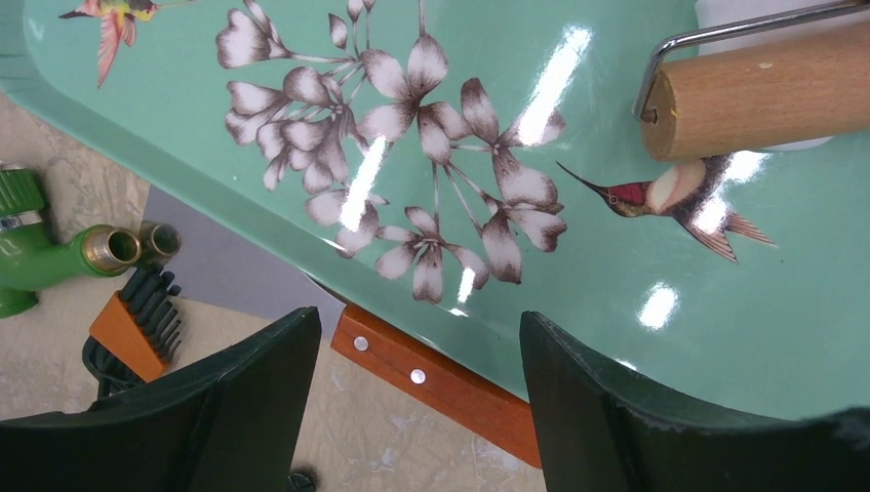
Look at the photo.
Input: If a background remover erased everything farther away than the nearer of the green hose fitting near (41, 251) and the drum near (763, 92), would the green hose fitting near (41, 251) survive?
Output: no
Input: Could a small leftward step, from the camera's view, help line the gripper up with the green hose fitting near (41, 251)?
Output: yes
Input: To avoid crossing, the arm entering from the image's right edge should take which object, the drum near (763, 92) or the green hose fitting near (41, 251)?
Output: the drum
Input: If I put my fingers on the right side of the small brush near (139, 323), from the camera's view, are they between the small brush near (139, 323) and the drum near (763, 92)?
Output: yes
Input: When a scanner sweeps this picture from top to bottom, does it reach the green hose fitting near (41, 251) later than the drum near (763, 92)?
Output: yes
